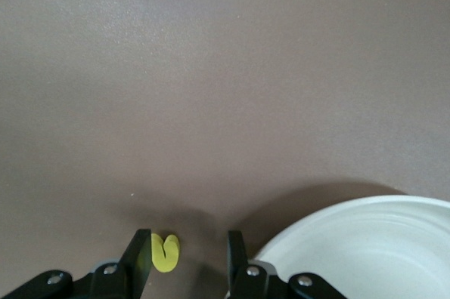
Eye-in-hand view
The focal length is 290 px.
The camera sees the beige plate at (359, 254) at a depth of 6.8 in.
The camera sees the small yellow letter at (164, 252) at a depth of 6.7 in.
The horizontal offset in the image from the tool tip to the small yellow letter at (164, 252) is 0.6 in left.
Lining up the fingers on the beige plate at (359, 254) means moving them 3.9 in right and 0.4 in down.
